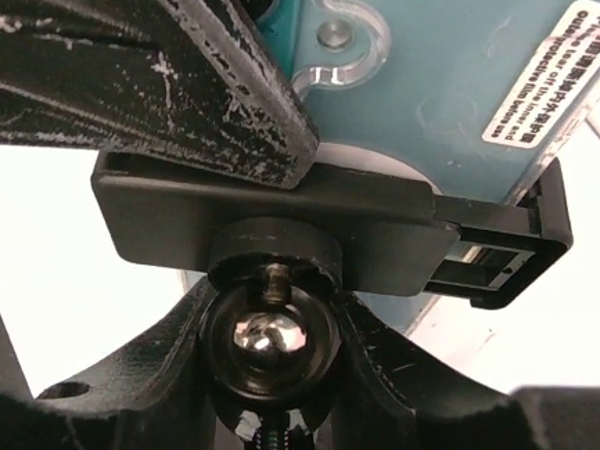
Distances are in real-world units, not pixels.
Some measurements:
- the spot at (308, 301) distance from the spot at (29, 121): 5.8cm.
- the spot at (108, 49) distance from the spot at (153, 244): 5.2cm.
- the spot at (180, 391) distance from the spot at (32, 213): 28.7cm.
